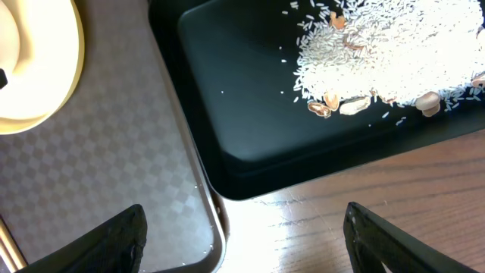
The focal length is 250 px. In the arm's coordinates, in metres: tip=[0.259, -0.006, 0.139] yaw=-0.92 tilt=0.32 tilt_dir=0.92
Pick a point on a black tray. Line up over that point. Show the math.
Black tray: at (270, 147)
Where the gripper would land: (254, 153)
Error right in the image ≈ 0.015 m
Error up in the image ≈ 0.006 m
Image right, in the arm's axes = (cos(yaw), sin(yaw)) = (cos(-0.92), sin(-0.92)) = (0.606, -0.796)
Image up, in the arm's axes = (-sin(yaw), cos(yaw)) = (0.796, 0.606)
Move = error right × image right + error up × image up = 0.015 × (0.606, -0.796) + 0.006 × (0.796, 0.606) = (0.014, -0.008) m
Target = tip + move = (0.259, -0.006) + (0.014, -0.008) = (0.273, -0.014) m
Distance to move = √(0.014² + (-0.008)²) = 0.016 m
Already lined up (within 0.02 m)? 0.016 < 0.02, so yes
